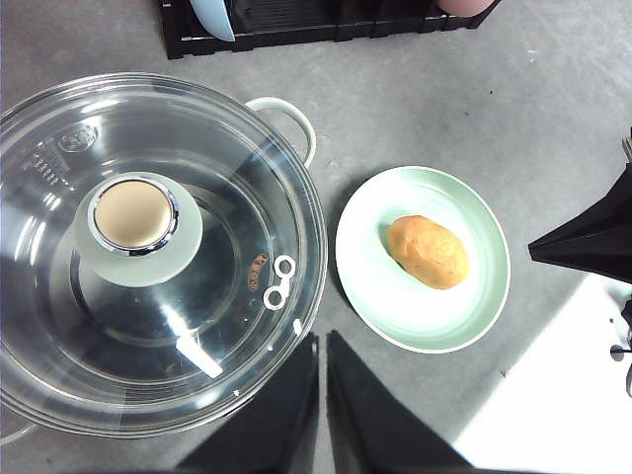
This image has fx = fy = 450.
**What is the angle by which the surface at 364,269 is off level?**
about 3°

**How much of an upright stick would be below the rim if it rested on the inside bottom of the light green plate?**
about 2 centimetres

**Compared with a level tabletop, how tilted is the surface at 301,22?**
about 14°

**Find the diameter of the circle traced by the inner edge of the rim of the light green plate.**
about 20 centimetres

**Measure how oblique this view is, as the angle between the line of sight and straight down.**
about 20°

